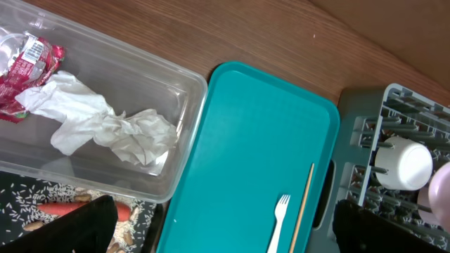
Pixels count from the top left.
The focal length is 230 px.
forward distance from the fingertips along the gripper's pointing direction to the carrot near 60,209 (cm) = 18.5
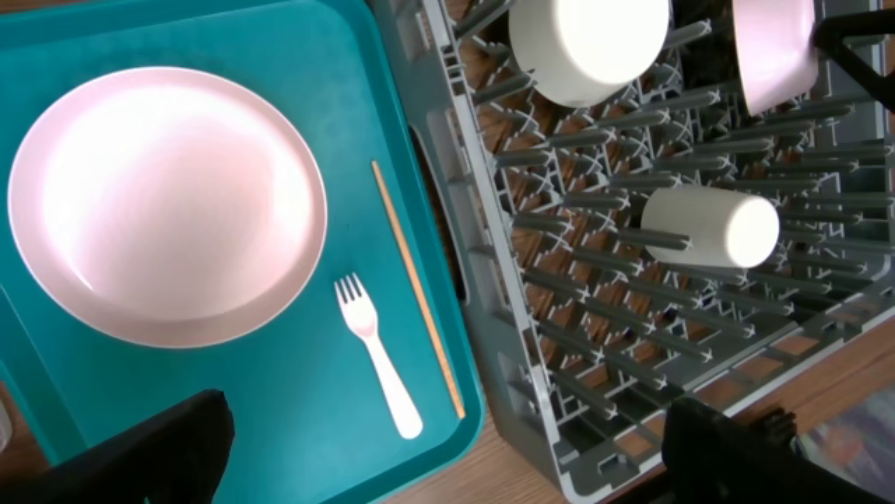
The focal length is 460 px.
forward distance from the fingertips along the gripper's pointing direction to the thin wooden chopstick near 381,181 (cm) = 27.8
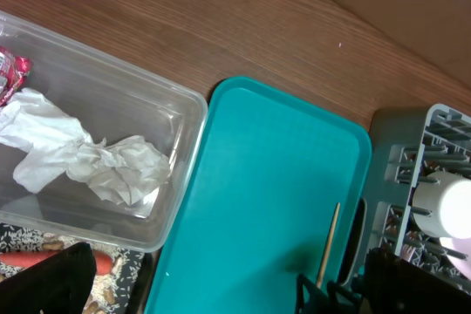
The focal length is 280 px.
forward distance from the fingertips along the gripper's pointing direction to the red wrapper near 1,70 (cm) = 23.9
